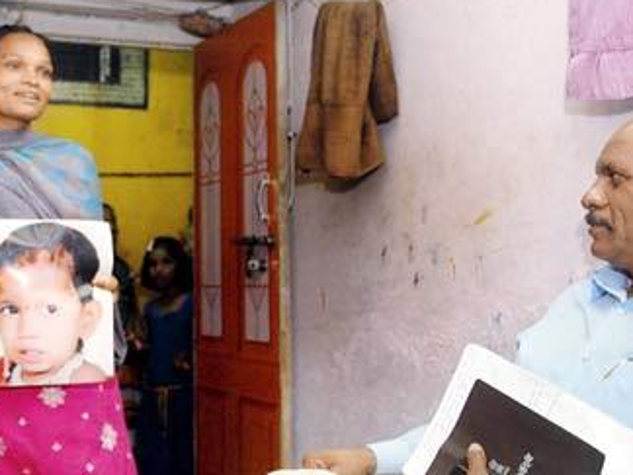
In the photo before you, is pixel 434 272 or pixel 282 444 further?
pixel 282 444

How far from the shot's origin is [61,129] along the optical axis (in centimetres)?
604

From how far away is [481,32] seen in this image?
272cm

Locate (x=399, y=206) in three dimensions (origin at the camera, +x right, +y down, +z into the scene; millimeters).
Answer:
(257, -98, 3116)

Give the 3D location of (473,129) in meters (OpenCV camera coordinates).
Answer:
(0.43, -0.30, 2.75)

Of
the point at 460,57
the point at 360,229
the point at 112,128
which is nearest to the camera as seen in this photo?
the point at 460,57

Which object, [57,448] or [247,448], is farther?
[247,448]

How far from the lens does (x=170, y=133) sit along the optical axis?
6.39m

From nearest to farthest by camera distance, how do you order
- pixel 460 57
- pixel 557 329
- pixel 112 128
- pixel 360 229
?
pixel 557 329
pixel 460 57
pixel 360 229
pixel 112 128

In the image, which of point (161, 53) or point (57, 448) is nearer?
point (57, 448)

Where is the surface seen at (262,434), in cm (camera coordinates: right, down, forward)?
(-21, 76, 382)

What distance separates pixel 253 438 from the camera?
389cm

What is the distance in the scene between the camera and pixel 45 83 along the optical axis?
242cm

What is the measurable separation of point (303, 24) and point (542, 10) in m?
1.47

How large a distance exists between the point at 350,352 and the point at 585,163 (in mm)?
1287

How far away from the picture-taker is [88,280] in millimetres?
2261

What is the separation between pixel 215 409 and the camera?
4228 mm

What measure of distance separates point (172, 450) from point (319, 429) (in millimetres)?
1446

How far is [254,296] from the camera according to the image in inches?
155

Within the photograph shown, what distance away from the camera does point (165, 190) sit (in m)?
6.42

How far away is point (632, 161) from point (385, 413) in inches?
61.7

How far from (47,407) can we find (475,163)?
1.31 m

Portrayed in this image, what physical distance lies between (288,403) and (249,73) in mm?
1335
